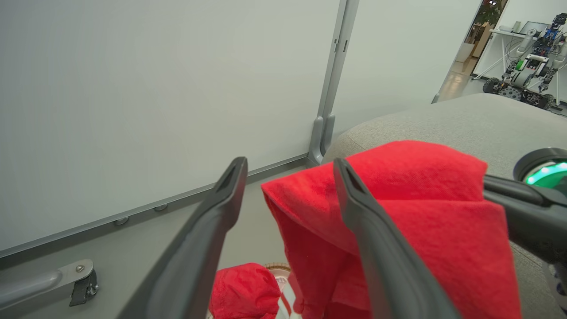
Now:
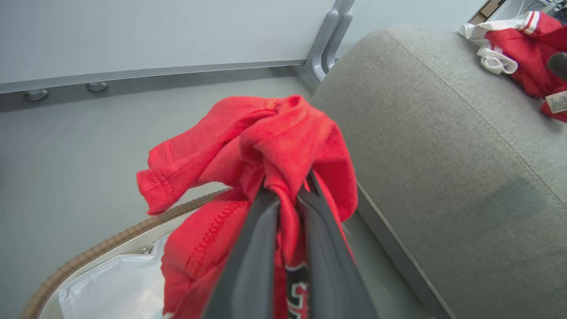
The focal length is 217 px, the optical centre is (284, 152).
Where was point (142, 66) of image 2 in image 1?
[191, 188]
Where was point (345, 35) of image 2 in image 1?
[333, 128]
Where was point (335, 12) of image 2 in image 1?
[320, 118]
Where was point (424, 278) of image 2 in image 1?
out of view
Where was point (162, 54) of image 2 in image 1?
[203, 177]
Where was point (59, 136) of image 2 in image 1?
[138, 248]
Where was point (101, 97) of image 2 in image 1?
[164, 214]
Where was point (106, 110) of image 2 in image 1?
[168, 223]
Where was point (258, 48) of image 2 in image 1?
[269, 156]
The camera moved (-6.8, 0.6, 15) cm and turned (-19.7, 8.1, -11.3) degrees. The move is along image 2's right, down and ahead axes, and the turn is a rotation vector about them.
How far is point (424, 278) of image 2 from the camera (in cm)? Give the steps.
In image 1: out of view, so can't triangulate
Depth ≈ 35.6 cm
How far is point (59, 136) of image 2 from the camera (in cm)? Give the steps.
In image 1: (138, 248)
Lens distortion: too large to triangulate
Depth ≈ 38.1 cm
